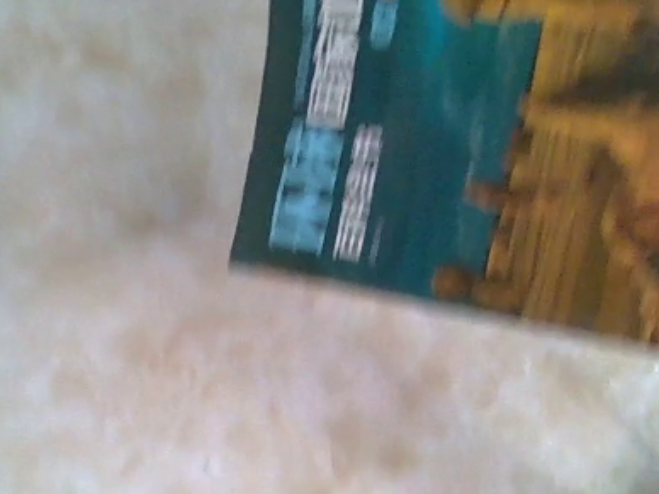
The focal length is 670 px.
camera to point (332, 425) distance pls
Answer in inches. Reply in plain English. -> Point (332, 425) sits 15.8 in from the camera.
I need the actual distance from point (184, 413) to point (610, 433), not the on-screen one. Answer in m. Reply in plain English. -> The Euclidean distance from point (184, 413) to point (610, 433) measures 0.333 m.
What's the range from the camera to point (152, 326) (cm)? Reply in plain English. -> In this image, the depth of point (152, 326) is roughly 37.4 cm.
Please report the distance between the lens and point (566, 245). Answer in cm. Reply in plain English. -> Looking through the camera, point (566, 245) is about 25.6 cm away.
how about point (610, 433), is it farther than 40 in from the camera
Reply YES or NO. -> NO
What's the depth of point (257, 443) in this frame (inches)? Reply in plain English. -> From where the picture was taken, point (257, 443) is about 14.6 in away.
